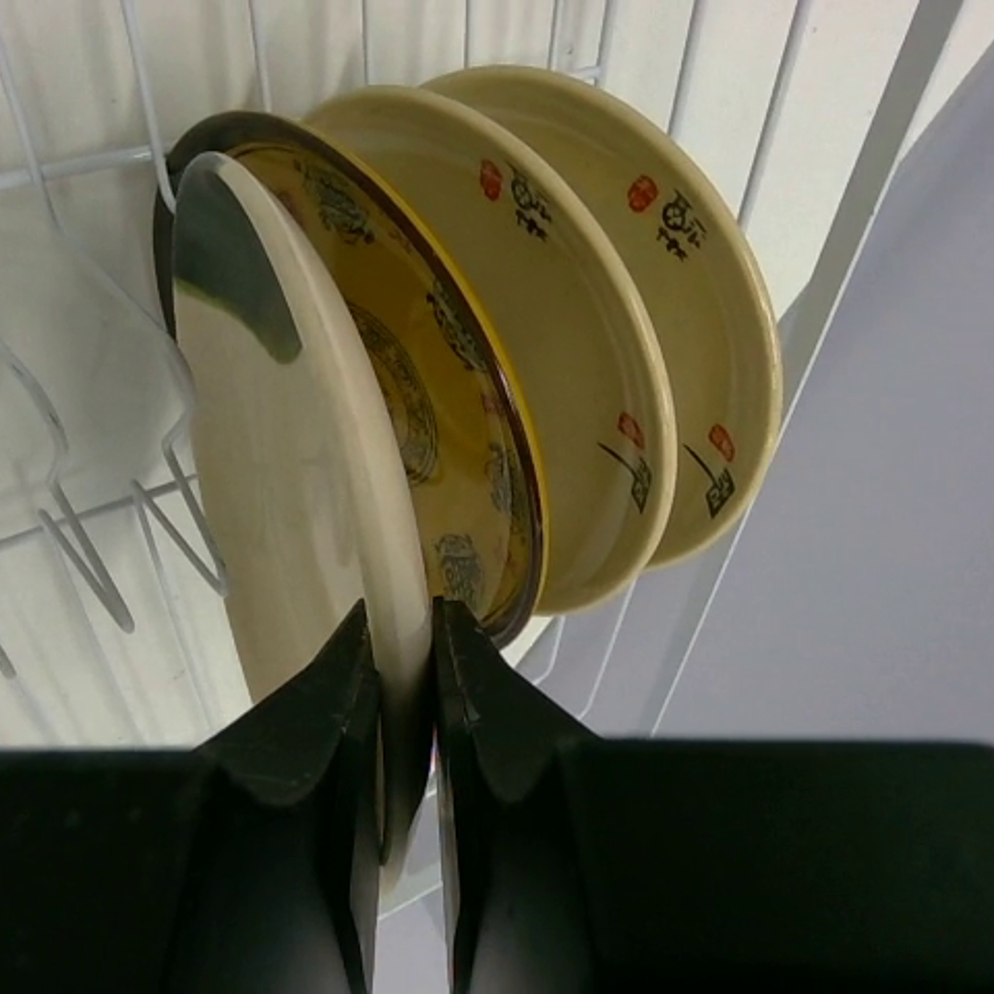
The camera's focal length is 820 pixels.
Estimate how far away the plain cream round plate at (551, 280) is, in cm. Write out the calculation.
Real size ≈ 12.2 cm
Edges: (417, 89), (642, 565)
Apparent size = √((642 − 417)² + (565 − 89)²) = 526 px
Distance from the camera = focal length × real size / apparent size = 820 × 12.2 / 526 = 19.0 cm
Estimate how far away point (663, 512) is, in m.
0.189
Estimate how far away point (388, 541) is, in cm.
11.7
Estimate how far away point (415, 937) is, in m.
0.609
